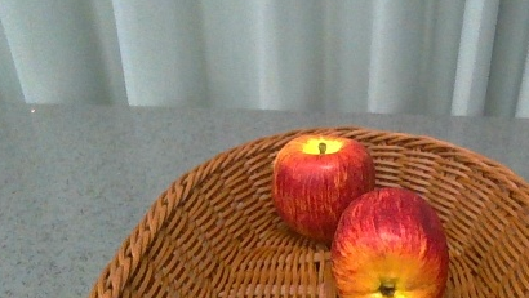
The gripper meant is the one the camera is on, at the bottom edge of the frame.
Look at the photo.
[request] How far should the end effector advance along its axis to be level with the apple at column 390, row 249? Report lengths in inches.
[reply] 5.3 inches
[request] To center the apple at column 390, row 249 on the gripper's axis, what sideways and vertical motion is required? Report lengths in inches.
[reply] Right 0.7 inches, down 3.3 inches
